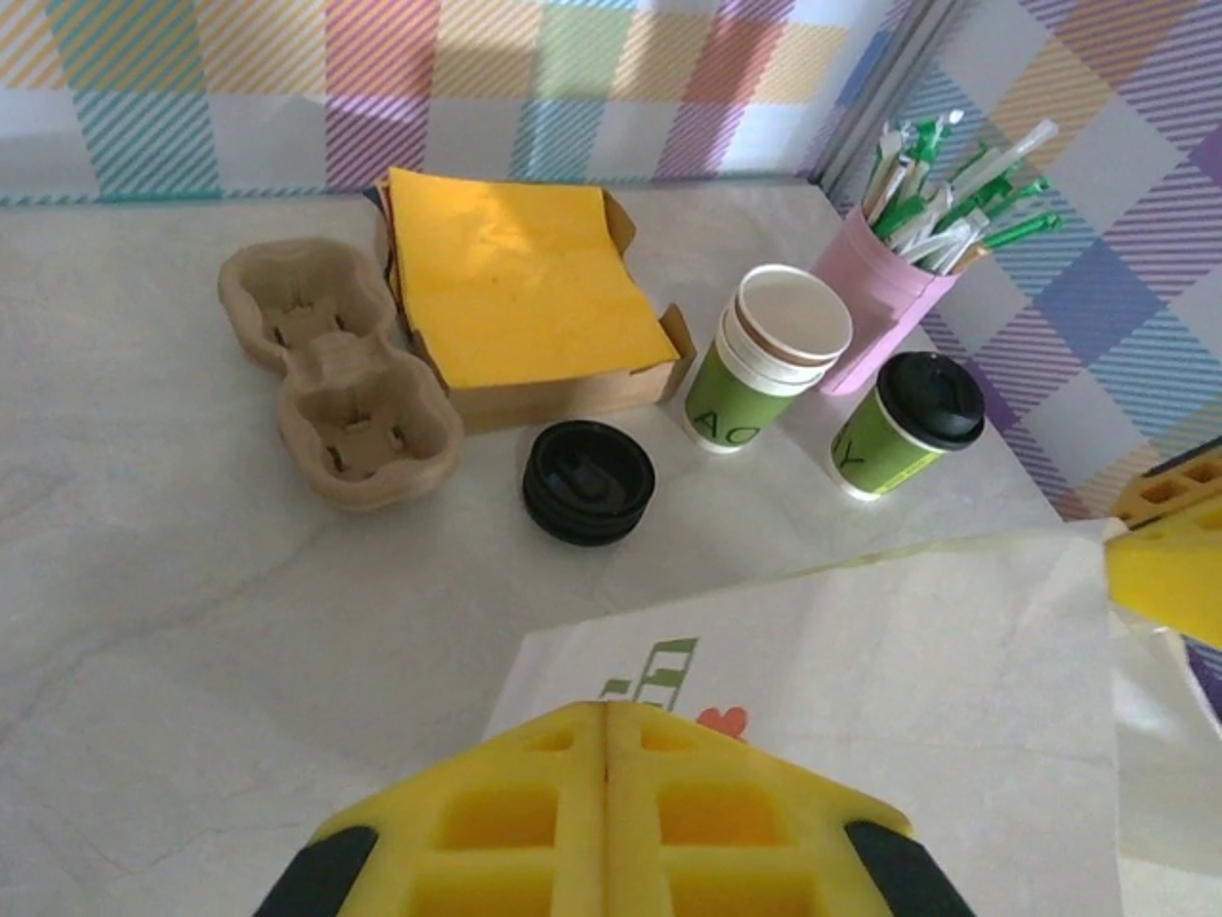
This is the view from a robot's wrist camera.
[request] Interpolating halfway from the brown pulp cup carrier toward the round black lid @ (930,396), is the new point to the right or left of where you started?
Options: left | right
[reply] right
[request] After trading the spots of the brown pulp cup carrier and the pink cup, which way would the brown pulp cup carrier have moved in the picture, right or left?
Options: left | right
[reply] right
